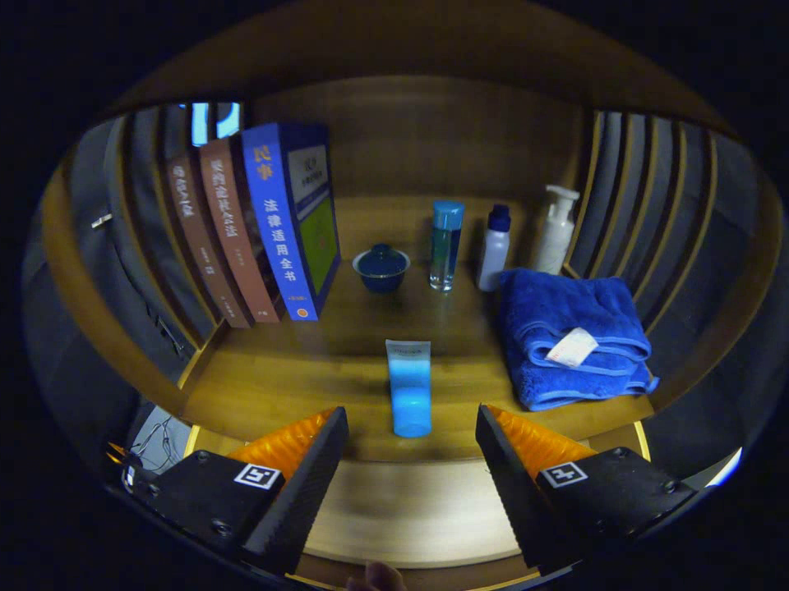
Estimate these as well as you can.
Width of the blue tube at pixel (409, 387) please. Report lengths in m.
0.036m, roughly.

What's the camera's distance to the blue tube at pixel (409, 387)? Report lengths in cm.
It's roughly 22.1cm from the lens.

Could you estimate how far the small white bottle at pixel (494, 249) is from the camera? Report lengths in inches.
Somewhere near 13.0in.

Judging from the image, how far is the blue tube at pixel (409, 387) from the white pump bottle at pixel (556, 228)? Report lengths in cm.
Around 29.3cm, point to point.

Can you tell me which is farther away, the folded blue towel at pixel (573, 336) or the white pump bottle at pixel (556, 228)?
the white pump bottle

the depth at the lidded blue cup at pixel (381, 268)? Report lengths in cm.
33.5cm, roughly.

